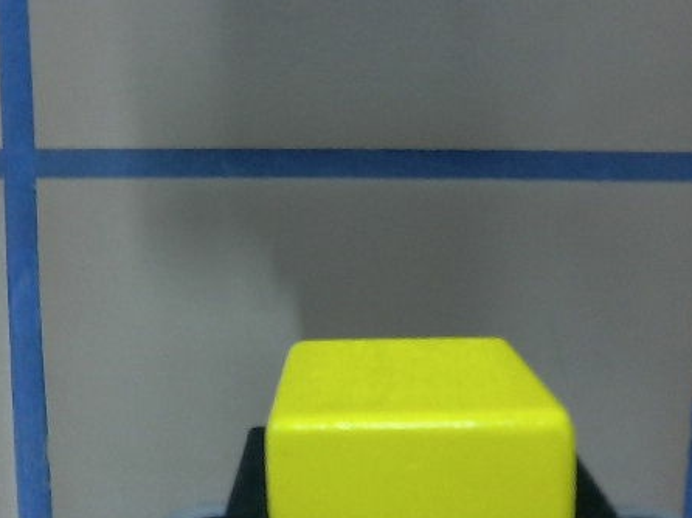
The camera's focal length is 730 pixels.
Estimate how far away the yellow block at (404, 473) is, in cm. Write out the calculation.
Actual size ≈ 5.1 cm
Edge pixels: (267, 473), (574, 473)
Size in pixels = 574 − 267 = 307 px
Depth = focal length × actual size ÷ size in pixels = 730 × 5.1 ÷ 307 = 12.1 cm
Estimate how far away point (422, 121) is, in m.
0.245
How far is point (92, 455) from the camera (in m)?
0.262
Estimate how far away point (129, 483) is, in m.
0.264
